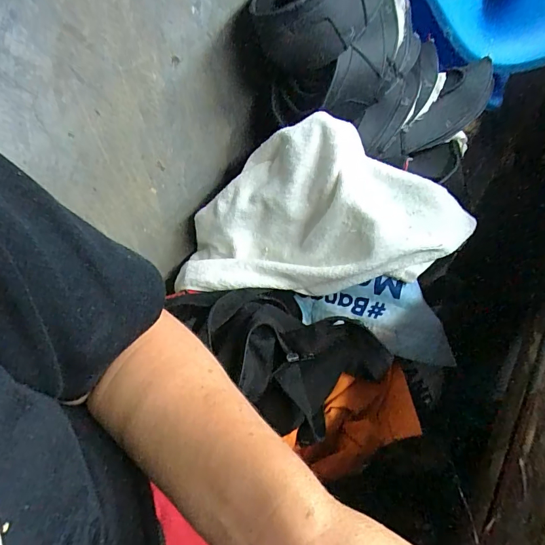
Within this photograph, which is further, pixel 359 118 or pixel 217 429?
pixel 359 118

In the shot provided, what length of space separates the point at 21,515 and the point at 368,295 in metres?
0.412

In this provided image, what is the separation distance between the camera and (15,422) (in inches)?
6.70

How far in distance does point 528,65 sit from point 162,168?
72.7 cm

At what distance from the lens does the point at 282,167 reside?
1.661ft

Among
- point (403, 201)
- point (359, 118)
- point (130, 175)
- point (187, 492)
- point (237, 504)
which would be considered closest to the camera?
point (237, 504)

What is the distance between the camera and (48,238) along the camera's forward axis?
0.660 ft

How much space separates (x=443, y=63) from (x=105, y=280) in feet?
2.381

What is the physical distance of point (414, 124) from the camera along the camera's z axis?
667 mm

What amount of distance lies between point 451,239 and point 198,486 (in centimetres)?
37.3

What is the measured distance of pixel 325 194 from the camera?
0.489 m

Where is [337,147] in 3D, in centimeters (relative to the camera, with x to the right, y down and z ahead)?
(7.7, -15.0, 48.4)

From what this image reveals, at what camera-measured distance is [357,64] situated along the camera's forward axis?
541 millimetres

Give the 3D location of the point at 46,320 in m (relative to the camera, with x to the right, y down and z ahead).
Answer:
(-0.110, 0.024, 0.197)

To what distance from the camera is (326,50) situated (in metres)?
0.526

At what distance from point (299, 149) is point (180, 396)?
349mm

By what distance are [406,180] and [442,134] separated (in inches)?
11.07

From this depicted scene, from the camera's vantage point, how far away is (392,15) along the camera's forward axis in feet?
1.805

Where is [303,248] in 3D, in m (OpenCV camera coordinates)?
(0.040, -0.031, 0.520)

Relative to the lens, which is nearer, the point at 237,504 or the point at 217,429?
the point at 237,504

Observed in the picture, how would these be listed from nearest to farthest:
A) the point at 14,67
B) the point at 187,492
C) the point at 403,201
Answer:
the point at 187,492, the point at 14,67, the point at 403,201

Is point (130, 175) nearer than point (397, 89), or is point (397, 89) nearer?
point (130, 175)

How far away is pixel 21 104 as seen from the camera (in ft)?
1.261
